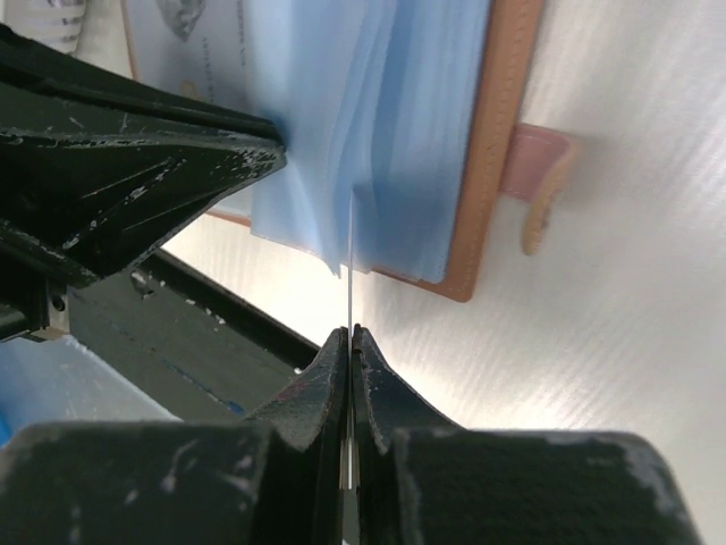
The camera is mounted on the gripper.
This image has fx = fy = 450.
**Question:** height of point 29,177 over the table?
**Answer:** 7.5 cm

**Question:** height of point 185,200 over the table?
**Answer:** 3.5 cm

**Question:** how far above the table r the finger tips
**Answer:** 3.3 cm

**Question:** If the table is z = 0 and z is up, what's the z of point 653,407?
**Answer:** 0.0 cm

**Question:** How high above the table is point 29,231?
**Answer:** 8.1 cm

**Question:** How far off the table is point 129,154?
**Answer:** 5.5 cm

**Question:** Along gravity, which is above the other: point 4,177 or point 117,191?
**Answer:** Point 4,177

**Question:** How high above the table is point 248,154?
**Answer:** 2.2 cm

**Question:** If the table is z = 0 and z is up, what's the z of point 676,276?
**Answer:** 0.0 cm

